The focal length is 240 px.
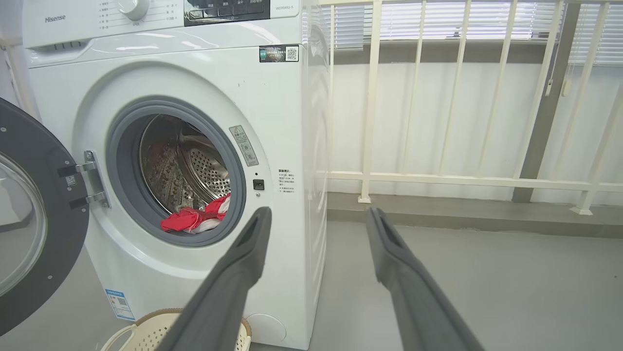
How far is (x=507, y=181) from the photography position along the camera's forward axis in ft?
3.735

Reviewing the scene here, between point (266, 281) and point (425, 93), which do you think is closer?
point (266, 281)

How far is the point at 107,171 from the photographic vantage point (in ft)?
1.712

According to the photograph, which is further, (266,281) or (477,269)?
(477,269)

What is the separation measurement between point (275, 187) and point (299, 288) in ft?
0.757

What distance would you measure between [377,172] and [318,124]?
79.7 cm

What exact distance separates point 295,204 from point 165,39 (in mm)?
371

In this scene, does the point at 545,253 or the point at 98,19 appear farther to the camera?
the point at 545,253

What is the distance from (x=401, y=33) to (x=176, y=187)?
1.123 meters

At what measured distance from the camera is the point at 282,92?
0.398m

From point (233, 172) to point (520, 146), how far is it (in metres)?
1.359

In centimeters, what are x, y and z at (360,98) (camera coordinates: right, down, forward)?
(25.8, -36.5, 117.5)

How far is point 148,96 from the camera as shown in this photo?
457mm

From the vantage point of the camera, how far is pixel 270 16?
37.3 centimetres

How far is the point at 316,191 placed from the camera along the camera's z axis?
57.6 cm

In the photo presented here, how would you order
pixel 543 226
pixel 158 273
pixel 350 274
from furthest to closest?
pixel 543 226 → pixel 350 274 → pixel 158 273

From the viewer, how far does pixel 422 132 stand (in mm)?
1197

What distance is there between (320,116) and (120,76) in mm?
414

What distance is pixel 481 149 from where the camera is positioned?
1.171 m

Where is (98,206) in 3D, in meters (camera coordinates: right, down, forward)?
(-0.490, 0.080, 0.543)

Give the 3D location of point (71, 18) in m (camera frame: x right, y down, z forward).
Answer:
(-0.457, -0.295, 0.433)

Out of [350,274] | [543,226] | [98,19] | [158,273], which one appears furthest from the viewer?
[543,226]

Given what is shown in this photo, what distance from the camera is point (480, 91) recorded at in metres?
1.097
